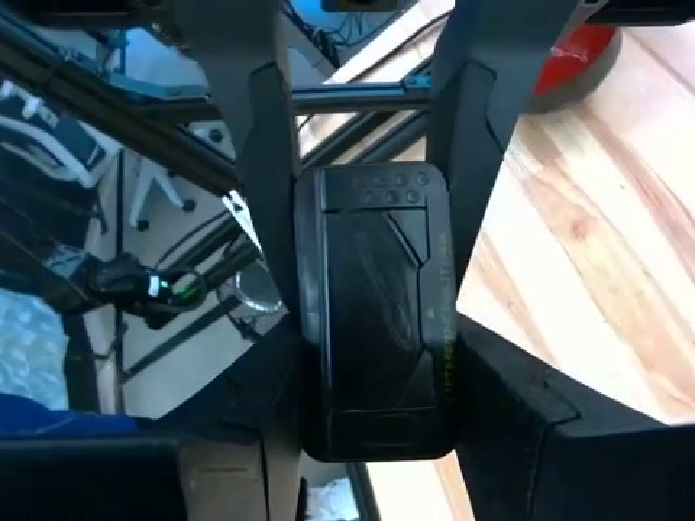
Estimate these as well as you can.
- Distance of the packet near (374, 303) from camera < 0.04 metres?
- no
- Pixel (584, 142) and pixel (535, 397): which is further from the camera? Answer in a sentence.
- My answer is pixel (584, 142).
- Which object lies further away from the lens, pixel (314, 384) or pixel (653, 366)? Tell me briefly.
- Probably pixel (653, 366).
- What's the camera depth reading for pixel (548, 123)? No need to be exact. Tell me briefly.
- Close to 0.43 metres.
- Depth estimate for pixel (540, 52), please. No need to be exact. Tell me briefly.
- Estimated at 0.09 metres.
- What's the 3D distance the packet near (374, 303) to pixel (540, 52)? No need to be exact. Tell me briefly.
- roughly 0.06 metres
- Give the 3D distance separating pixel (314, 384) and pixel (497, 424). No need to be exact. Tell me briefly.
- 0.03 metres
